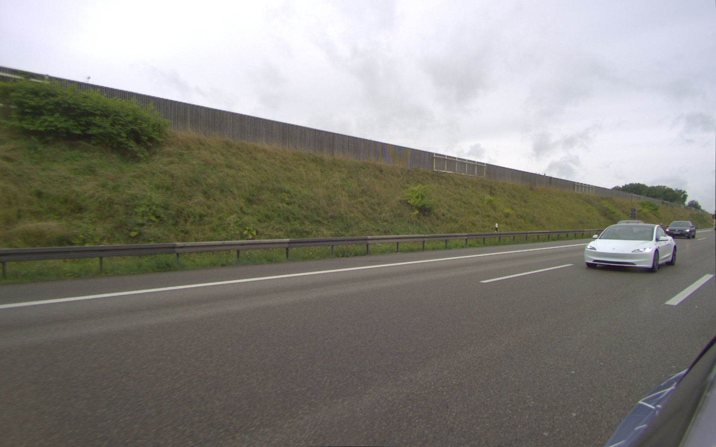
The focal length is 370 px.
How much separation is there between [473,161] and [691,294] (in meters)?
38.0

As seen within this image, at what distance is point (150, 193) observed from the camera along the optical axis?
589 inches

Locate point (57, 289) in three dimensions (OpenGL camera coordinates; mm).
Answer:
(-6249, -1422, -7823)

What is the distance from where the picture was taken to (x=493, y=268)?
11.3m

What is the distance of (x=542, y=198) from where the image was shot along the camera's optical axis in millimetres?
48149

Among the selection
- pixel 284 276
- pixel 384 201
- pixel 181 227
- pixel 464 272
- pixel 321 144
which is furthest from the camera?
pixel 321 144

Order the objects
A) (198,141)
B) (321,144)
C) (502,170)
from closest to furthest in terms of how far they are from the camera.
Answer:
1. (198,141)
2. (321,144)
3. (502,170)

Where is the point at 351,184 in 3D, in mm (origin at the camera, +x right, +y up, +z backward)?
(-111, 2387, -26162)

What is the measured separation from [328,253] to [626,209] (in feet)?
243

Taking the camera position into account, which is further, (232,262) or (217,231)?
(217,231)

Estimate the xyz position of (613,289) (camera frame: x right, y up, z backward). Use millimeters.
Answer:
(5653, -1461, -8043)

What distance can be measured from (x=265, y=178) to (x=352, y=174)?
27.4 ft

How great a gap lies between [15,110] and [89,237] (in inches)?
358

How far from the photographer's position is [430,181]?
3467 cm

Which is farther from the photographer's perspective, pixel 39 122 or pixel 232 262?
pixel 39 122

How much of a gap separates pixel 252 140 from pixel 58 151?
11798 mm

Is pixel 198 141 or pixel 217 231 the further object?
pixel 198 141

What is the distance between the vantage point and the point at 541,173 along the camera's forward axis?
186ft

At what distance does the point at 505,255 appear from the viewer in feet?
51.1

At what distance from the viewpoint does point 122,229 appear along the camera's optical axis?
14001 mm

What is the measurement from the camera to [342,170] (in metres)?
28.1

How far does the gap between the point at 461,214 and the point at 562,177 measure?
41.7 meters

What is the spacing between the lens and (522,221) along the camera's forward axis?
35.7 m
